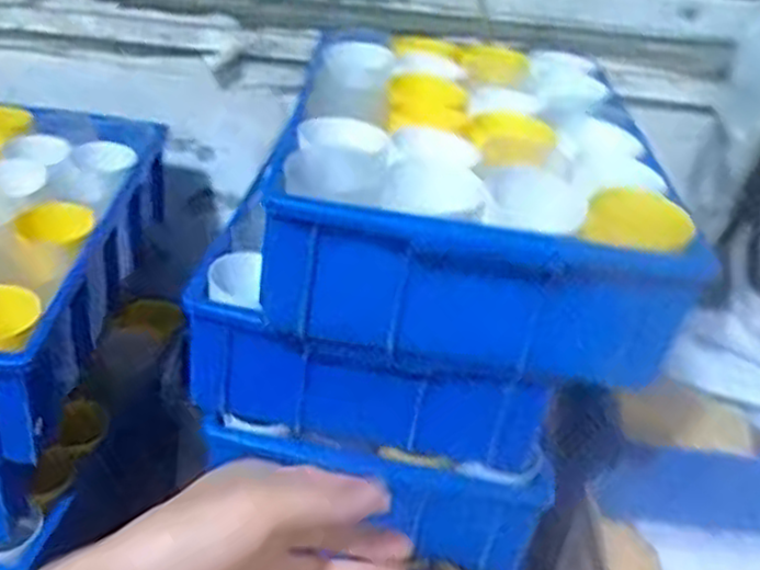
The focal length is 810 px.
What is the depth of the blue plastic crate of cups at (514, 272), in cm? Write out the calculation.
Edges: (258, 189), (689, 311)
Physical size ≈ 36.5 cm
Apparent size = √((689 − 258)² + (311 − 189)²) = 448 px
Depth = focal length × physical size / apparent size = 810 × 36.5 / 448 = 66.0 cm
